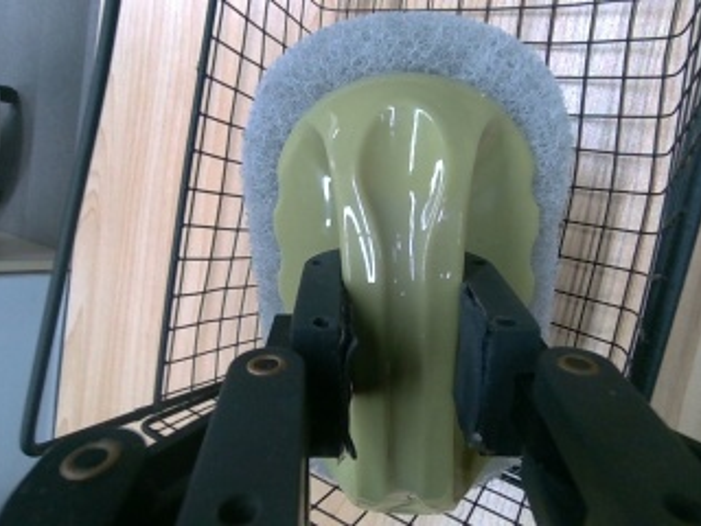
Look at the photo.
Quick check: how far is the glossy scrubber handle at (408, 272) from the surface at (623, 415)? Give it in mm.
40 mm
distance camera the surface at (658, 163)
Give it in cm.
16.4 cm
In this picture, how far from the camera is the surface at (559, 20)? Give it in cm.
17.7 cm
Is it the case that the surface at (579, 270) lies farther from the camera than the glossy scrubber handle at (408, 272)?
yes
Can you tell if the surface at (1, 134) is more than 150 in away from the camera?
no
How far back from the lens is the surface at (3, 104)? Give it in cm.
154.3 cm
